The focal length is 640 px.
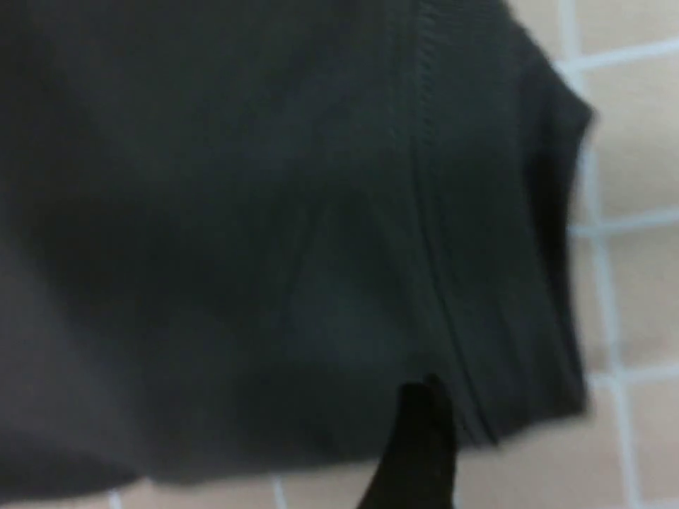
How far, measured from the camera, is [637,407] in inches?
6.67

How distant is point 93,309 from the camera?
161 millimetres

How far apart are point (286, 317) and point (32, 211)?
2.60 inches

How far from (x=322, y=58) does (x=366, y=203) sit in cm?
3.4

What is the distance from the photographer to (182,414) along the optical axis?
0.166m

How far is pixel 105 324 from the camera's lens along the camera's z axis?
6.38 inches

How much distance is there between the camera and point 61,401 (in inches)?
6.61

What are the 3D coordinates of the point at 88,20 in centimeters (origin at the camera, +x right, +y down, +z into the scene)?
(-5.5, -5.2, 14.4)

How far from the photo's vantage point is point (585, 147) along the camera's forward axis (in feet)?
0.505

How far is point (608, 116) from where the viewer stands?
6.02 inches

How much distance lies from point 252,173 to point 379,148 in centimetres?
3.0

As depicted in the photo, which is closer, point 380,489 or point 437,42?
point 380,489

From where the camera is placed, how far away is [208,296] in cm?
15.9

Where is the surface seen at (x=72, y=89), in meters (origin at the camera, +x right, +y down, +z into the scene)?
(-0.061, -0.038, 0.148)

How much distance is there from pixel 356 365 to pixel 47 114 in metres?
0.094

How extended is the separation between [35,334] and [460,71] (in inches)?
4.80

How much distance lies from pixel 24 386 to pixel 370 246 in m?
0.097

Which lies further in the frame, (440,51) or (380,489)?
(440,51)

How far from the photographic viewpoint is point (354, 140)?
146mm

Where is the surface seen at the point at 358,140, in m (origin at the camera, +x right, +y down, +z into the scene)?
(0.004, -0.026, 0.146)
